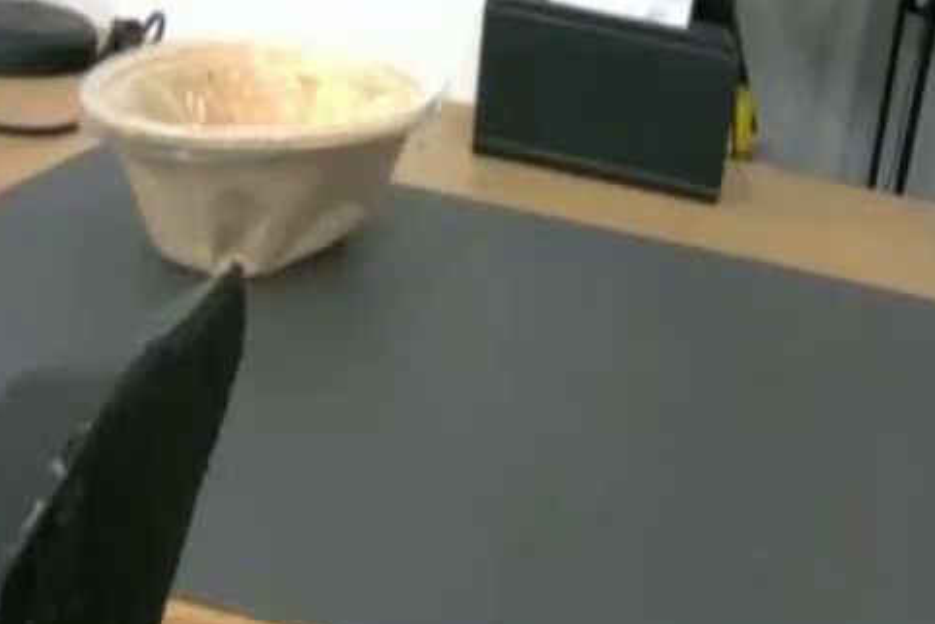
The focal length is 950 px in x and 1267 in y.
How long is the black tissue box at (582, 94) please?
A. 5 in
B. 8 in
B.
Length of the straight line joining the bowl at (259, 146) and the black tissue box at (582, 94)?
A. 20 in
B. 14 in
B.
